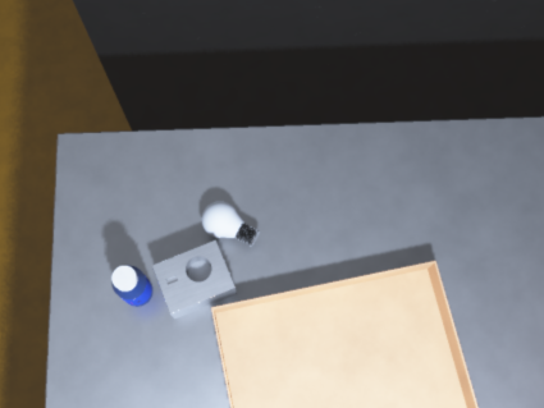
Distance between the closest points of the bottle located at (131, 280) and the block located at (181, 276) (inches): 0.5 inches
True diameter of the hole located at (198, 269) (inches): 1.4 inches
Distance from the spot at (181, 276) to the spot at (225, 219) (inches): 3.9 inches
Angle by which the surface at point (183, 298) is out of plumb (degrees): 89°
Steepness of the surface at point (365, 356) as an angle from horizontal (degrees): 0°
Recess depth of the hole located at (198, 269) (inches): 1.4 inches
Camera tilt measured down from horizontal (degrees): 74°
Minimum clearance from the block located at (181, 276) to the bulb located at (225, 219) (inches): 0.4 inches
